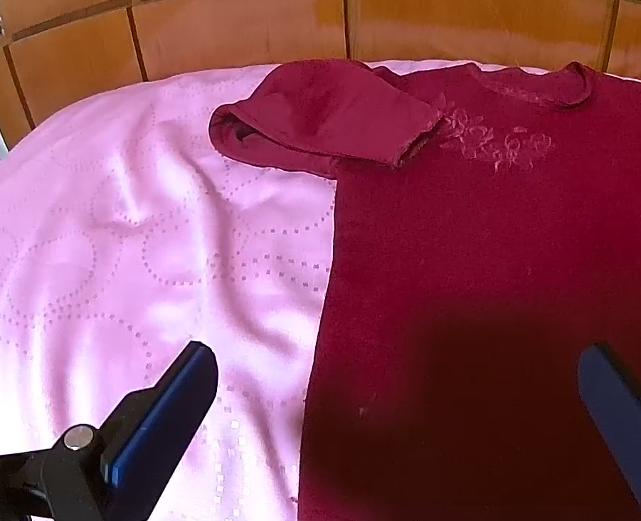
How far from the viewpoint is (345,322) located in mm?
262

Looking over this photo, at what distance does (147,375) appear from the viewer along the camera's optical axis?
255mm

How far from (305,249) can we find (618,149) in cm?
31.0

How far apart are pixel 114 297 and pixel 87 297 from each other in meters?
0.028

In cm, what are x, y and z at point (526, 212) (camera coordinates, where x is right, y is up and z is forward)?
(15.6, 3.5, 30.3)

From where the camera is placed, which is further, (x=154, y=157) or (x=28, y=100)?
(x=28, y=100)

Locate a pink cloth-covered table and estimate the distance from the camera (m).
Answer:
[98,261], 0.335 m

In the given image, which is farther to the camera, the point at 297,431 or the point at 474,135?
the point at 474,135

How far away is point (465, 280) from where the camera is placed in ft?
0.885

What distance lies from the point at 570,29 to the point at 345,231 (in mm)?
511

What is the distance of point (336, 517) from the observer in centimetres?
18.4

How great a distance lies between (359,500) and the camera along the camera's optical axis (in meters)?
0.188

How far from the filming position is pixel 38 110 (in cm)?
83.8

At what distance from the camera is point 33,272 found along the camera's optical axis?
335mm

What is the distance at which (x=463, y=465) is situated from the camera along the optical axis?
19.1cm

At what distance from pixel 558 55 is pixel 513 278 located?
19.24 inches

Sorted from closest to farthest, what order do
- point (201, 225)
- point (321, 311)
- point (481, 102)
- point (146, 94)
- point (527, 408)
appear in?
1. point (527, 408)
2. point (321, 311)
3. point (201, 225)
4. point (481, 102)
5. point (146, 94)

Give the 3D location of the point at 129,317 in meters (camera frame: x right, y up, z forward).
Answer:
(-0.137, -0.042, 0.291)
